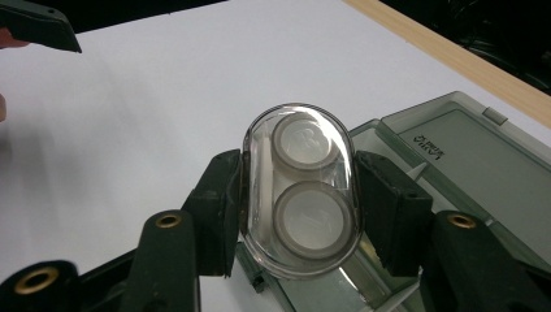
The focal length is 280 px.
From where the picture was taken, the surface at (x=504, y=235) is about 163 mm away.
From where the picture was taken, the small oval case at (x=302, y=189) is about 79 mm away.
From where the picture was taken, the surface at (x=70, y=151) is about 234 mm away.
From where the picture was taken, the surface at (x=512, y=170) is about 238 mm away.
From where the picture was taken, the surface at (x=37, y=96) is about 272 mm away.
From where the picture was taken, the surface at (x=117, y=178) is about 220 mm away.
